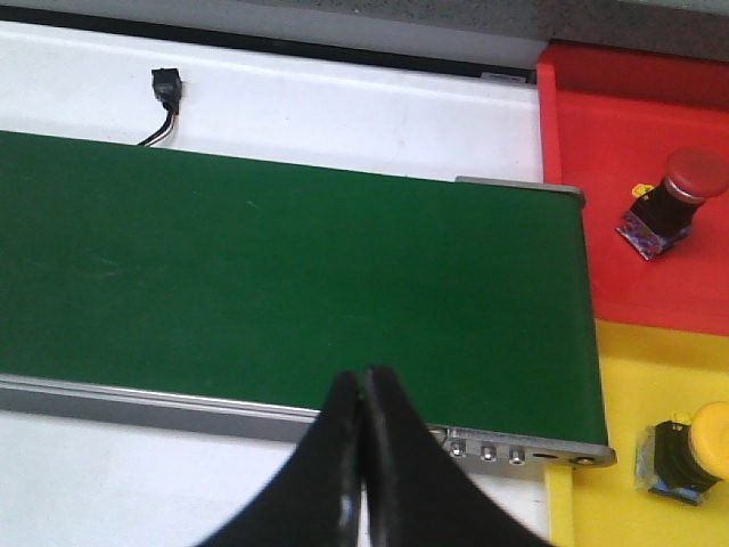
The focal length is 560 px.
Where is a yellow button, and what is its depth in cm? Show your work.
Location: (710, 426)
Edges: (709, 403), (709, 472)
Size in pixels = 472 - 403 = 69 px
Real size: about 3.1 cm
Distance from the camera = focal length * real size / size in pixels = 560 * 3.1 / 69 = 25.2 cm
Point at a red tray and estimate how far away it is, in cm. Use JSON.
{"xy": [619, 108], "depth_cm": 47.5}
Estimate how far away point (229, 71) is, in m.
0.482
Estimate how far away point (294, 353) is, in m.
0.283
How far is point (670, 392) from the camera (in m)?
0.350
